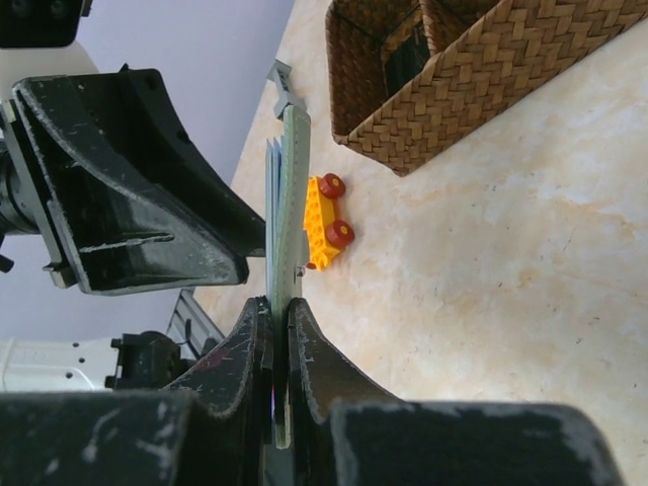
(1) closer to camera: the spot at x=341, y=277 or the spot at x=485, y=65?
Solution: spot at x=485, y=65
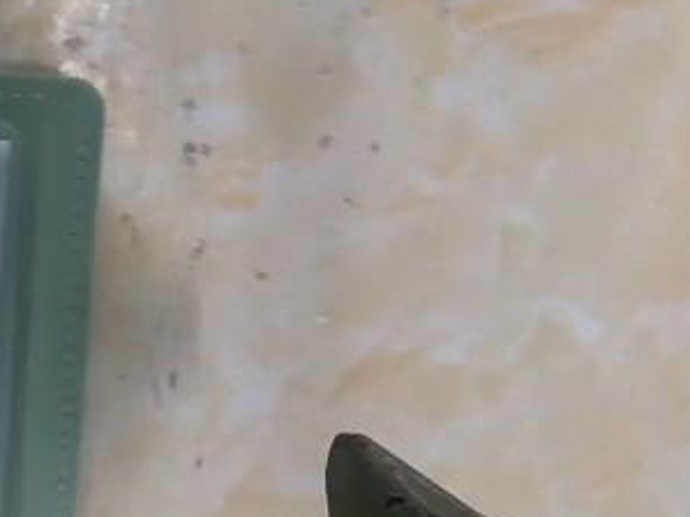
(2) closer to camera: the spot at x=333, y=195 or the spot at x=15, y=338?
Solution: spot at x=15, y=338
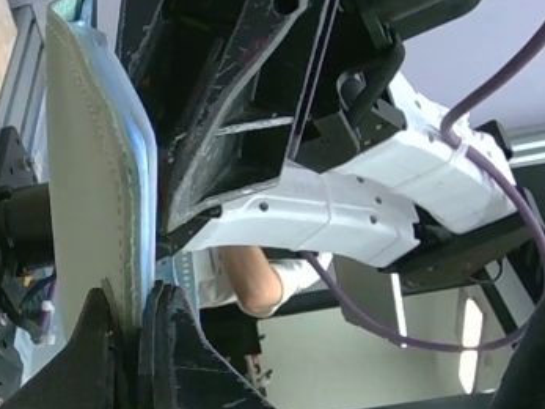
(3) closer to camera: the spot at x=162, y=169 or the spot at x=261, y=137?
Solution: spot at x=162, y=169
